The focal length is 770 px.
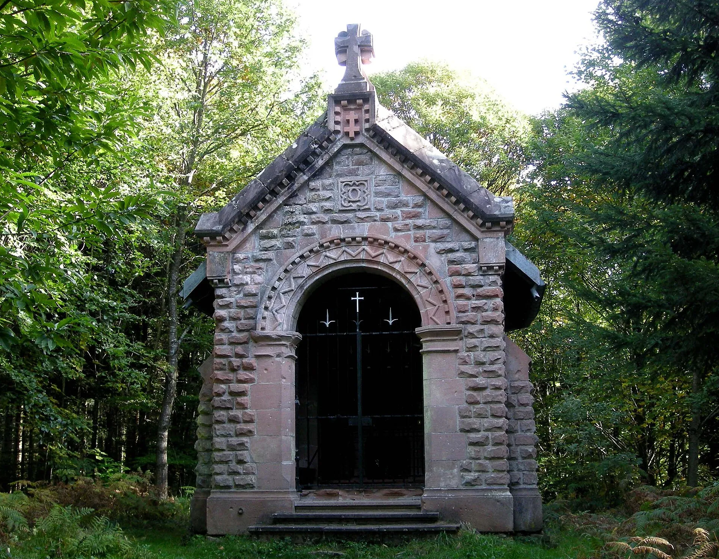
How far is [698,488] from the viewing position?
418 inches

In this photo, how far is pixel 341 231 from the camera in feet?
34.9

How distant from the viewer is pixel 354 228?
1064 cm

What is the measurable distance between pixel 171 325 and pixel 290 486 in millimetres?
10017

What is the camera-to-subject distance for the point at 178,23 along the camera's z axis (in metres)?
5.77

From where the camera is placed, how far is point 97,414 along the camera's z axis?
22.0 m

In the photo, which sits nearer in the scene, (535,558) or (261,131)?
(535,558)

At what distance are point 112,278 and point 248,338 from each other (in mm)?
11505

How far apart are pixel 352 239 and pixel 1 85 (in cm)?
596

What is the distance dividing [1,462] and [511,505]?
14117 mm

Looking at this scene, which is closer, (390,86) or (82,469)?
(82,469)

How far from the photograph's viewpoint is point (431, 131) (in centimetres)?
2787

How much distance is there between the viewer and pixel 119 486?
524 inches

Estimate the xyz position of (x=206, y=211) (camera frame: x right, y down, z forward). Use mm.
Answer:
(-4284, -1905, 21564)

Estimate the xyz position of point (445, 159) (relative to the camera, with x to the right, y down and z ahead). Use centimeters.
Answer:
(119, -165, 1054)

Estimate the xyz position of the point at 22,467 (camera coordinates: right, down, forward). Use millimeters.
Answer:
(-8552, 4754, 19552)

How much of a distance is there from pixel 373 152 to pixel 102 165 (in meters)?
5.70

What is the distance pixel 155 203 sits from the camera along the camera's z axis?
29.9 ft

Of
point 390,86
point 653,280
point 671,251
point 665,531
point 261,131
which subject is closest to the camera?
point 665,531

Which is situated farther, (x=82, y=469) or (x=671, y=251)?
(x=82, y=469)

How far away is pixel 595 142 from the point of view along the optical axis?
830 inches

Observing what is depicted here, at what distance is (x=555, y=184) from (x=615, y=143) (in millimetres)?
10516

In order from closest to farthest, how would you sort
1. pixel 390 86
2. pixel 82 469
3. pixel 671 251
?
pixel 671 251 < pixel 82 469 < pixel 390 86
